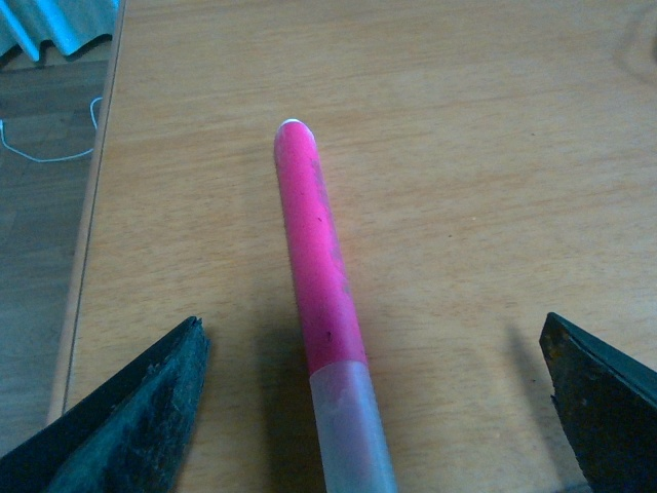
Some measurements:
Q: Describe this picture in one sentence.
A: A pink, pen-like stick with a pale, whitish end lies on a wooden surface between two dark gripper fingers.
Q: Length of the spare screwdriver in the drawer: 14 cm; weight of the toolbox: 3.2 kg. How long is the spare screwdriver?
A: The spare screwdriver is 14 cm long.
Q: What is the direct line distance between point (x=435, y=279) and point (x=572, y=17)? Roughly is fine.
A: Around 216 millimetres
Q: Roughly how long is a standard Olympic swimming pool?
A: 50 metres
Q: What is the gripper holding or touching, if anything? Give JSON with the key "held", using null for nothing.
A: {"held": null}
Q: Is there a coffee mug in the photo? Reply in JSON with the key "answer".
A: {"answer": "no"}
